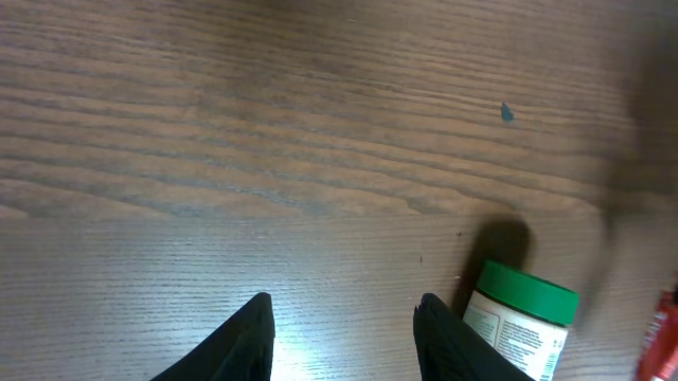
Input: How far apart are the jaw tips and the red Original packet located at (658, 363)?
Output: 45.0 cm.
